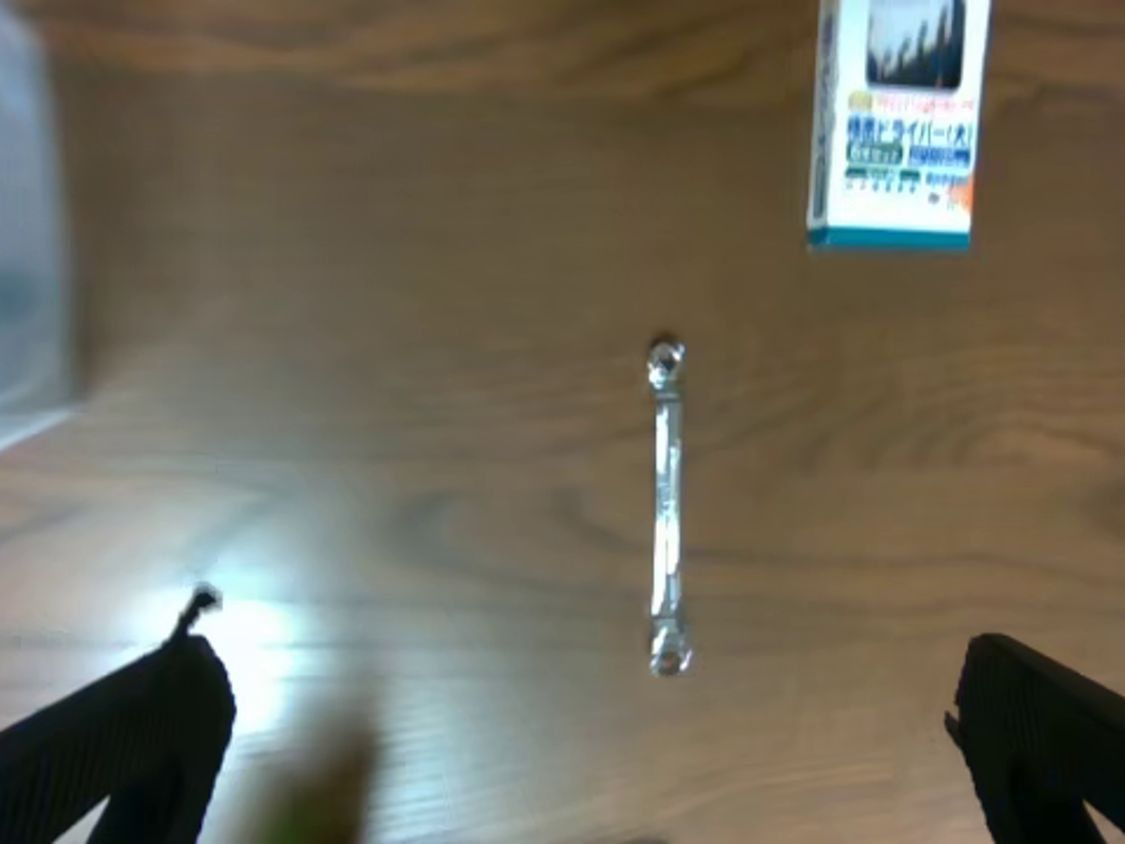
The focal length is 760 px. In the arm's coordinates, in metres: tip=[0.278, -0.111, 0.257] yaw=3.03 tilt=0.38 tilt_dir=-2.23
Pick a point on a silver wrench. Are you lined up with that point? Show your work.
Silver wrench: at (669, 620)
Where the gripper would land: (470, 435)
Gap right in the picture: about 0.098 m
Gap up in the picture: about -0.098 m
Picture right, in the arm's axes = (cos(yaw), sin(yaw)) = (cos(3.03), sin(3.03)) = (-0.994, 0.111)
Picture up, in the arm's axes = (-sin(yaw), cos(yaw)) = (-0.111, -0.994)
Move = gap right * picture right + gap up * picture up = 0.098 * (-0.994, 0.111) + (-0.098) * (-0.111, -0.994) = (-0.087, 0.108) m
Goal = tip + move = (0.278, -0.111) + (-0.087, 0.108) = (0.191, -0.003) m
Distance to move = sqrt((-0.087)^2 + 0.108^2) = 0.139 m
Lined up (within 0.02 m)? 0.139 >= 0.02, so no
